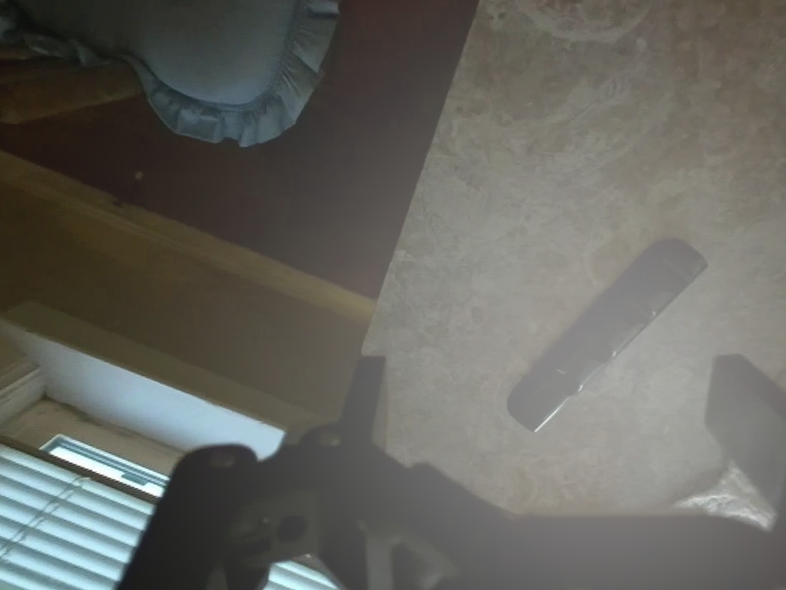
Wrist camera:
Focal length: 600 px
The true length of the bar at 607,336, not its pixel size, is 224 millimetres.
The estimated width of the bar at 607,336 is 46 millimetres.
